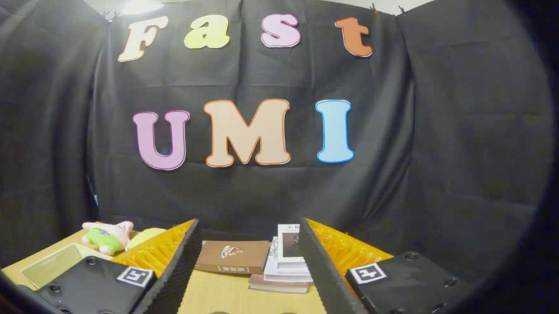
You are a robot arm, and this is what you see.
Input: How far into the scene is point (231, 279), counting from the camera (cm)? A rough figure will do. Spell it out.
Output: Fifty-one centimetres.
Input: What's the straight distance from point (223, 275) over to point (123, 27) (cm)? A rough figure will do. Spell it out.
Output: One hundred sixty-one centimetres.
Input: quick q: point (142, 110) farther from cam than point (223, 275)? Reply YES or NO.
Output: YES.
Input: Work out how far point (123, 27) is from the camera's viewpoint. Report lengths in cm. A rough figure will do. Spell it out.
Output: Eighty centimetres.
